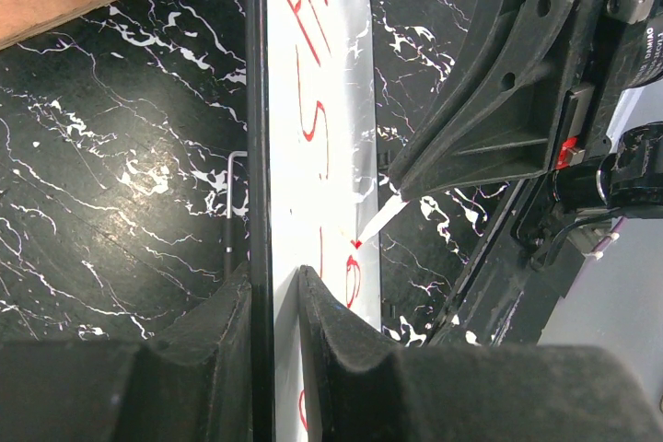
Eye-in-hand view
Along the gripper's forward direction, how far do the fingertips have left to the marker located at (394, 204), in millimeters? I'd say 90 mm.
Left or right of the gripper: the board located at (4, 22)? That's left.
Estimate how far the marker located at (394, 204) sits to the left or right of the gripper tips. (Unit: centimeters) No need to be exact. About 7 cm to the right, I think.
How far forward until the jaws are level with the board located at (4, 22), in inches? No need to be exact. Roughly 9 in ahead of the tips.
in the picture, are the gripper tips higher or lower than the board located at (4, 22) The gripper tips are lower in the picture.
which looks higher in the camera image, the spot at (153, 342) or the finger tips In the camera image, the finger tips appear higher than the spot at (153, 342).
